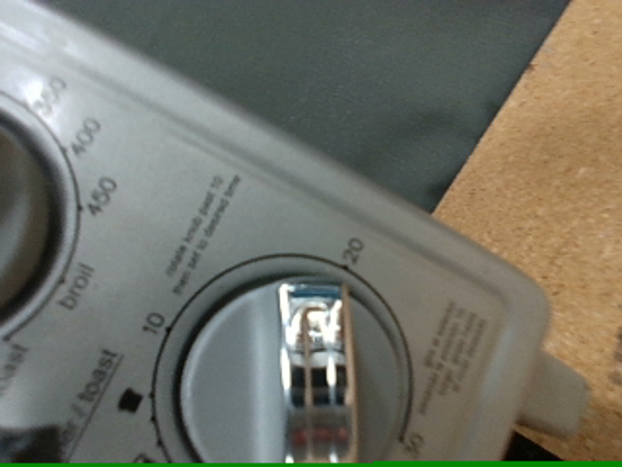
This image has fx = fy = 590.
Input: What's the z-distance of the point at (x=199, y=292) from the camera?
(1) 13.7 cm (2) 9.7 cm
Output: (2) 9.7 cm
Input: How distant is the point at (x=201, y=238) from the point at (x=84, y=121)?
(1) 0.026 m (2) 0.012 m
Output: (1) 0.026 m
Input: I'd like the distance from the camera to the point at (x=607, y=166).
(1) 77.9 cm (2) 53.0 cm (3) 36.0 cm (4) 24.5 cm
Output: (4) 24.5 cm
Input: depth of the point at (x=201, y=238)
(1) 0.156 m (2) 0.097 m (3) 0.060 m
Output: (2) 0.097 m
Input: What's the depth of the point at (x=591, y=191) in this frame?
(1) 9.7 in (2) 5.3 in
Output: (1) 9.7 in
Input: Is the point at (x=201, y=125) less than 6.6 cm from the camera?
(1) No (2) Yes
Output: (1) No
